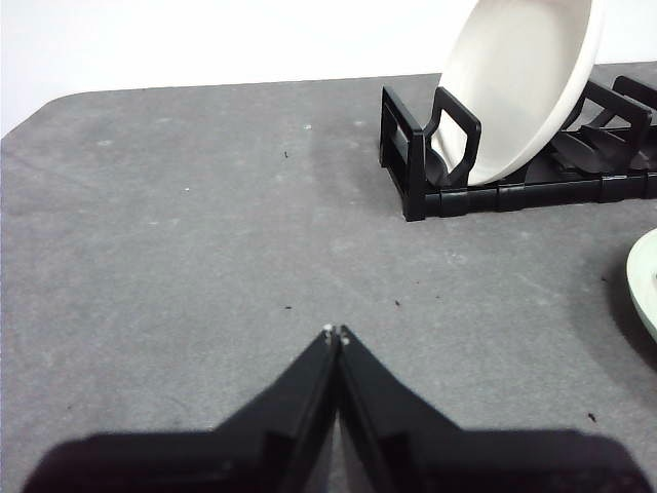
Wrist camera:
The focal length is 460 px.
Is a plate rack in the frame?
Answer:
Yes.
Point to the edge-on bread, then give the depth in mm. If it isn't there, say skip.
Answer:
skip
